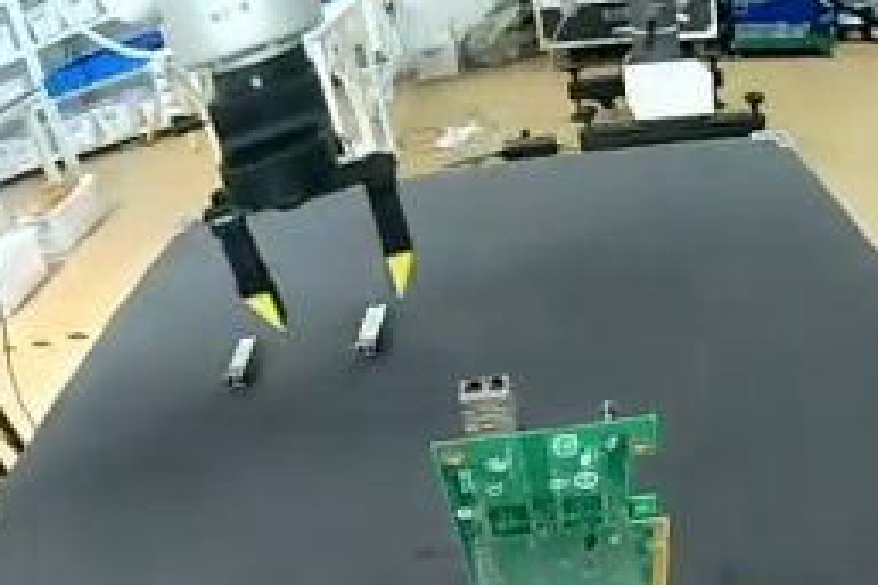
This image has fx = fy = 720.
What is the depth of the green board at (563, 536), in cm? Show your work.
Real size ≈ 6.5 cm
Endpoints: (461, 547), (658, 527)
Size in the image = √((658 − 461)² + (547 − 527)²) = 198 px
Distance = focal length × real size / size in the image = 720 × 6.5 / 198 = 23.6 cm
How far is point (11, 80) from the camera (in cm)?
382.0
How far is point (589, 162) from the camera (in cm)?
69.3
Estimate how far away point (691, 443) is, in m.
0.388
